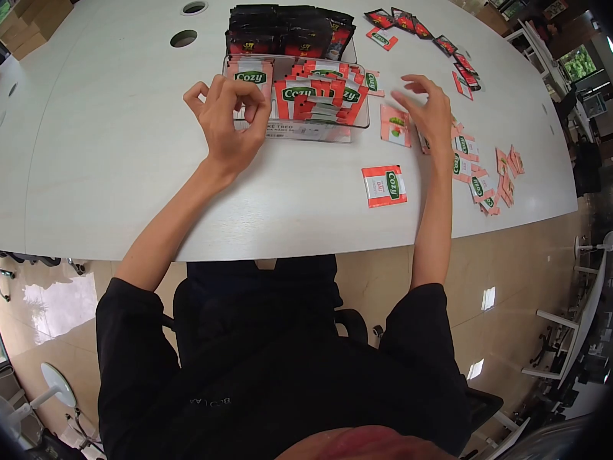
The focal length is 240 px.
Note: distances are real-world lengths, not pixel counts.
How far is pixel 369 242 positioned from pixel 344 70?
10.50 inches

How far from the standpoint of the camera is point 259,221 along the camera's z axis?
1.096ft

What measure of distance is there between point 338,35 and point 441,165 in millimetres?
283

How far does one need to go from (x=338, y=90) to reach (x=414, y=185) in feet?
0.698

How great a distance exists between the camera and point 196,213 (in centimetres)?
28.6

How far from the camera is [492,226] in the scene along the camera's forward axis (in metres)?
0.438

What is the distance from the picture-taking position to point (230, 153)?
0.795 feet

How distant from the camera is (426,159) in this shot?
39.3 centimetres

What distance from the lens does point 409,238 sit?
0.383 m

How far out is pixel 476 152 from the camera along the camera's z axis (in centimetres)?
41.9

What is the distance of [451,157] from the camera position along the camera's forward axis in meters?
0.324

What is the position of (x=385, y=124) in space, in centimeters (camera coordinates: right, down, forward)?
(14.4, -18.5, 37.6)

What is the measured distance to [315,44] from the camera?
0.890 feet

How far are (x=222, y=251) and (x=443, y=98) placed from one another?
16.87 inches

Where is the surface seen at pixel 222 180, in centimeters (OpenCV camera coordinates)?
(-10.4, -6.1, 27.5)

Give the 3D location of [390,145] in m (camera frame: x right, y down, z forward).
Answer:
(0.150, -0.146, 0.381)

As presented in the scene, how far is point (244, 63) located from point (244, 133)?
0.427 ft
